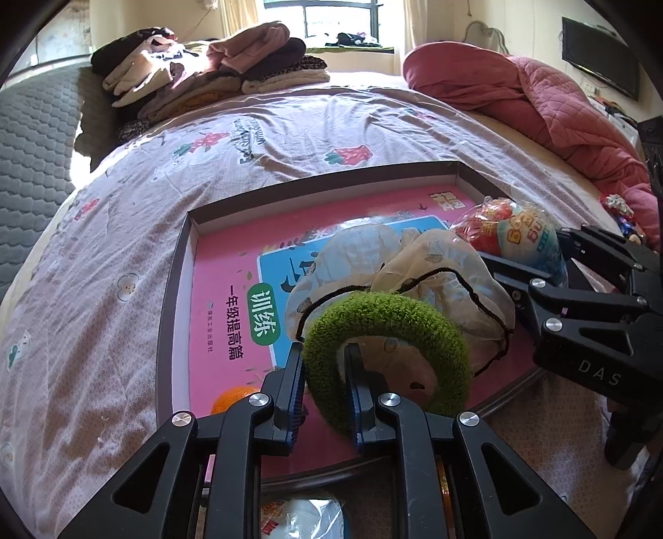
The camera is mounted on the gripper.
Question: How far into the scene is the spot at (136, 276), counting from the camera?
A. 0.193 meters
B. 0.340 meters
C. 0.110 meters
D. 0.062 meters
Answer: A

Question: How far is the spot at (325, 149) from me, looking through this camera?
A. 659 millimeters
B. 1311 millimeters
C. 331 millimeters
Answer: C

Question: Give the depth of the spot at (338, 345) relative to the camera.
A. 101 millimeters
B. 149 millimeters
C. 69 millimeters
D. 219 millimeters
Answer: A

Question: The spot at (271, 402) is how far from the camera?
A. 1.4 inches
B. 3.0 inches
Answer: B

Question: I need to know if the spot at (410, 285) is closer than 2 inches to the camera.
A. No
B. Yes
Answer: A

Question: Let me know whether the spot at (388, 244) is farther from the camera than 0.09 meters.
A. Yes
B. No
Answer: A

